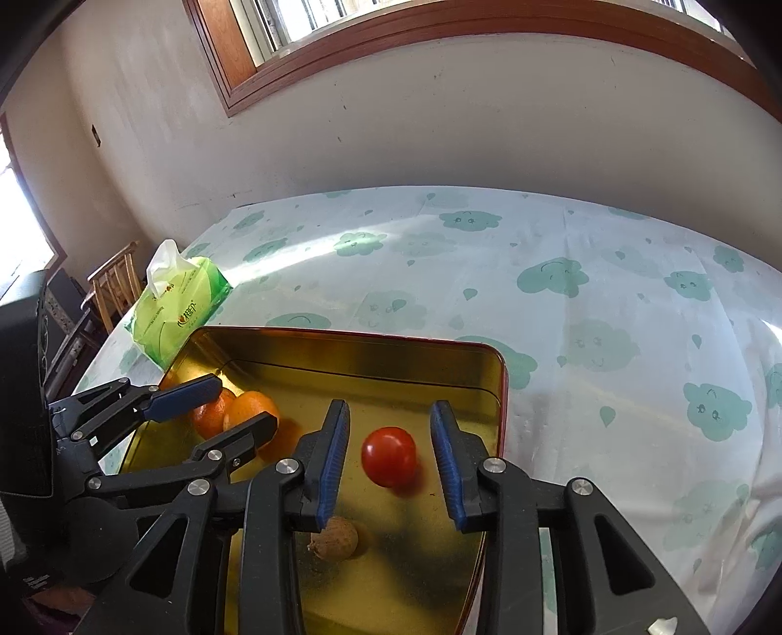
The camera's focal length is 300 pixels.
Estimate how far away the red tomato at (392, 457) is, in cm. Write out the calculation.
Actual size ≈ 2.6 cm
Edge pixels: (361, 461), (416, 454)
Size in pixels = √((416 − 361)² + (461 − 454)²) = 55 px
Distance = focal length × actual size ÷ size in pixels = 300 × 2.6 ÷ 55 = 14.2 cm
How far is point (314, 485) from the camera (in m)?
0.072
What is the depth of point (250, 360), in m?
0.234
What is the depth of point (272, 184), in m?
0.703
